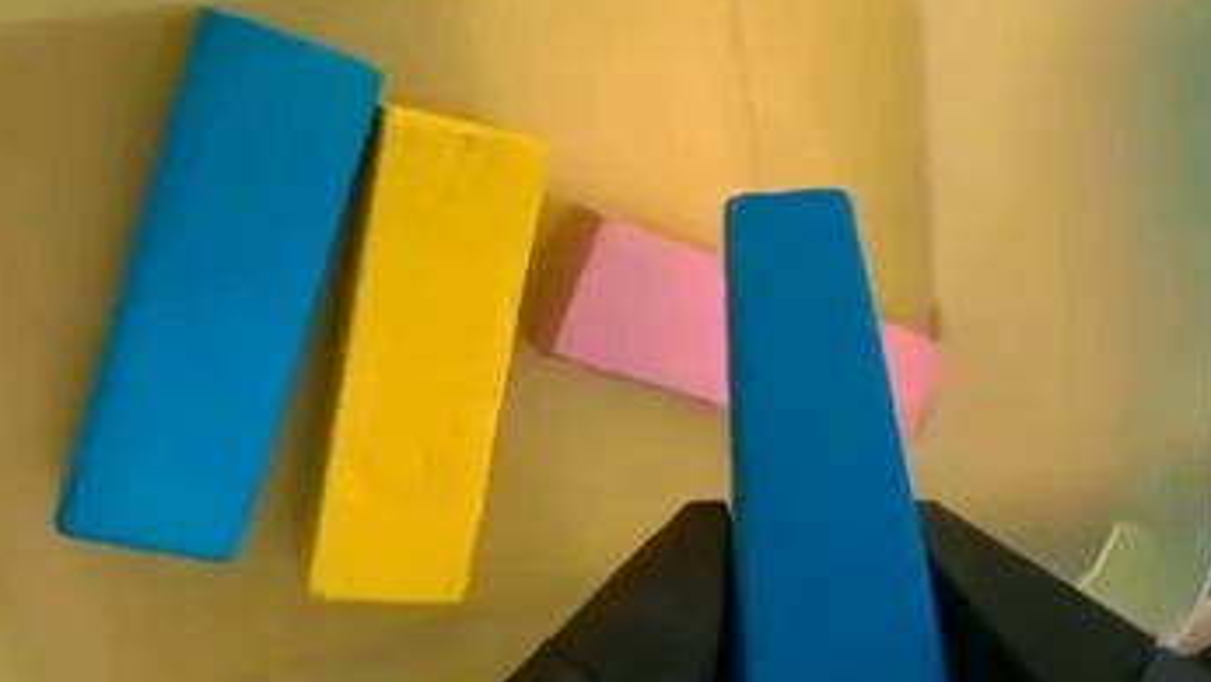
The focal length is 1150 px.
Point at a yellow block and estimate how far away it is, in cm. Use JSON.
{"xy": [456, 180], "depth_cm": 16.2}
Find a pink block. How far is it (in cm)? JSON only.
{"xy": [628, 320], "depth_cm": 18.3}
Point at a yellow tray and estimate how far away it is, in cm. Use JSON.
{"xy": [939, 36], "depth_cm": 21.2}
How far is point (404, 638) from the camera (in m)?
0.199
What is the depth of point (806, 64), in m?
0.202
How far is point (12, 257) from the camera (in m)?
0.158
